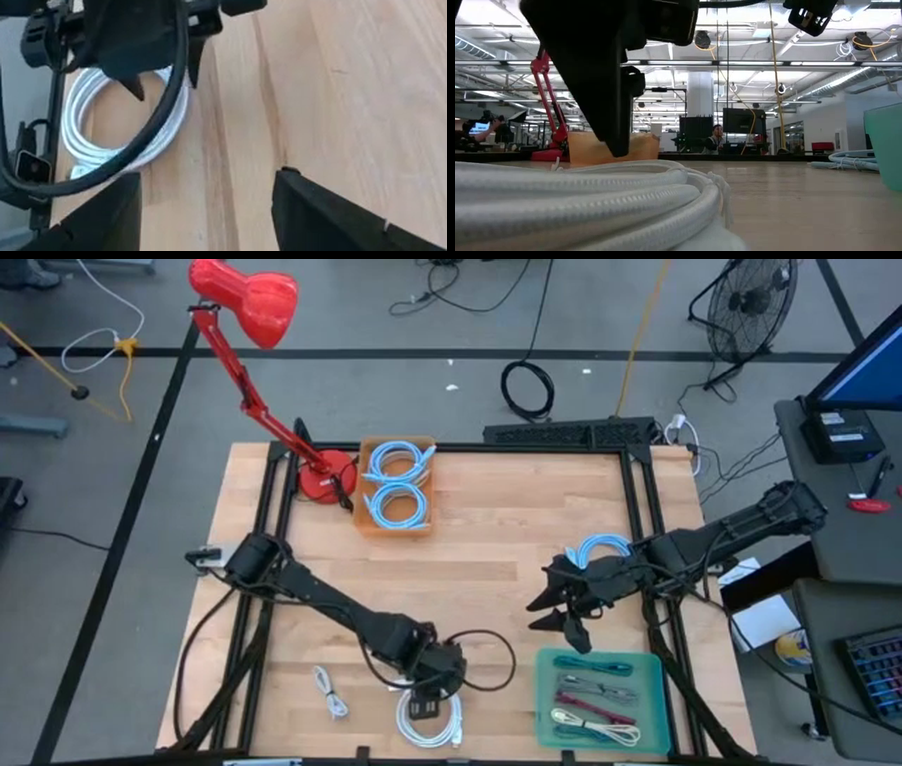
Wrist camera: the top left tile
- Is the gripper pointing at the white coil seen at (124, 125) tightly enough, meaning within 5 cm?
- No
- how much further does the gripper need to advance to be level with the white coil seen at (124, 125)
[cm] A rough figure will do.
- 29 cm
